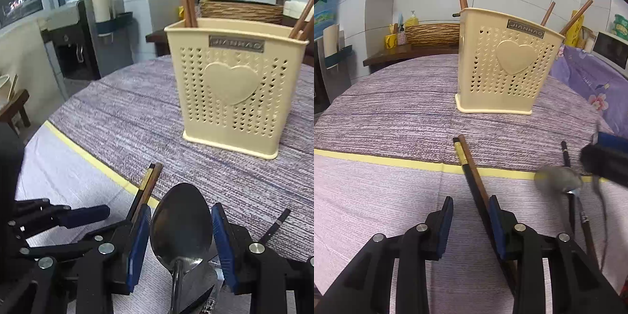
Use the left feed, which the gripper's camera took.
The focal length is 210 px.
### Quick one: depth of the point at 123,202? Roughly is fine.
0.24 meters

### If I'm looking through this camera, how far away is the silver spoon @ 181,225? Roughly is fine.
0.11 meters

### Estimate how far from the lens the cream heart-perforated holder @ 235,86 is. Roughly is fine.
0.20 meters

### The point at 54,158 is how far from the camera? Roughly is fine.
0.32 meters

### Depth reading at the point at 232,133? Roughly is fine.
0.25 meters

